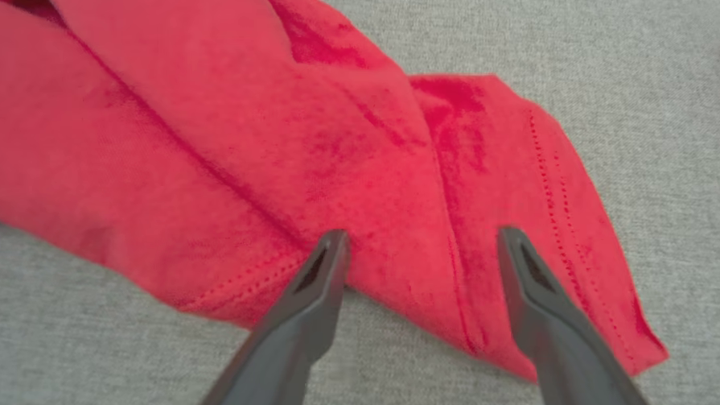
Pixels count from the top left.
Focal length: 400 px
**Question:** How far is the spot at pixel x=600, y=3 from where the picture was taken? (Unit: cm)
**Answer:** It's 18.0 centimeters away.

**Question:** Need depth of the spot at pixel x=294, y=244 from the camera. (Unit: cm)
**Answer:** The depth is 11.4 centimeters.

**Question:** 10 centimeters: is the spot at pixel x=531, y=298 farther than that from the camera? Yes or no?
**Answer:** no

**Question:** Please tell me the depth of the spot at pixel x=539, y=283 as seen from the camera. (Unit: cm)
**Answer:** Its depth is about 8.4 centimeters.

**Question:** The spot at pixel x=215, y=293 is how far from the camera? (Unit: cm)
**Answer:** Depth: 10.8 centimeters.

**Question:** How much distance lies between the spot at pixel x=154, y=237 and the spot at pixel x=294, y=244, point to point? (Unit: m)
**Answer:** Looks like 0.036 meters.

